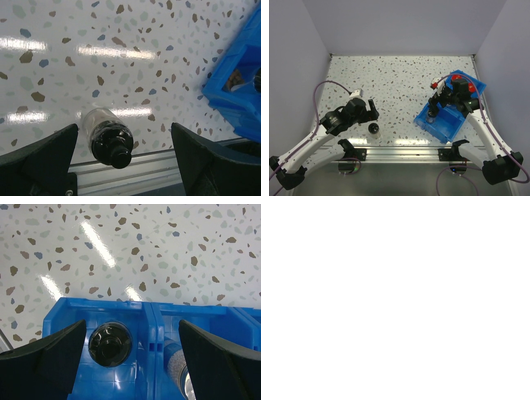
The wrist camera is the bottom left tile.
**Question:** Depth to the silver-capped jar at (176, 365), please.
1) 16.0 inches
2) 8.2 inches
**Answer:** 2) 8.2 inches

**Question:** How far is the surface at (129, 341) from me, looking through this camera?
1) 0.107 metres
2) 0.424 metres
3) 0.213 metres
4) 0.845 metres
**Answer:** 3) 0.213 metres

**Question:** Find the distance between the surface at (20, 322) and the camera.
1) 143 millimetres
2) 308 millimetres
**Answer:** 2) 308 millimetres

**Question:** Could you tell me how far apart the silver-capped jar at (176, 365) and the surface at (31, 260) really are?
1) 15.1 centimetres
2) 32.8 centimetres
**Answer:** 2) 32.8 centimetres

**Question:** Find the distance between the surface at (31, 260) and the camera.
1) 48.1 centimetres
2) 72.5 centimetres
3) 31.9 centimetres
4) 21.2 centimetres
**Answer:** 3) 31.9 centimetres

